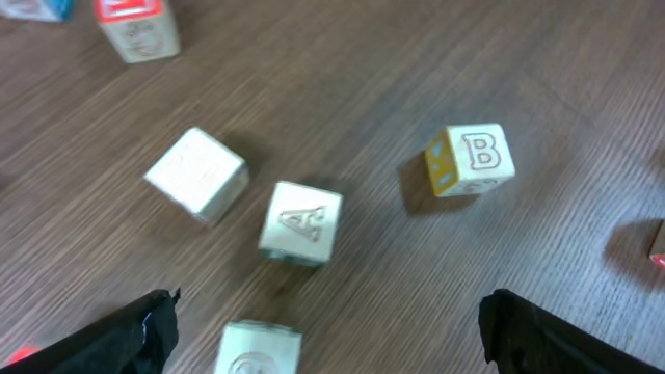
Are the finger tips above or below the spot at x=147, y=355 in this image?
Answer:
above
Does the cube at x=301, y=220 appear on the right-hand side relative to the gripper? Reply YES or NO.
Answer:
NO
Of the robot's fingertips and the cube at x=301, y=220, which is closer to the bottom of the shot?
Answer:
the robot's fingertips
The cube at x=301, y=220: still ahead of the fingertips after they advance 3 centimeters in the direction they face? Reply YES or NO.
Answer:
YES
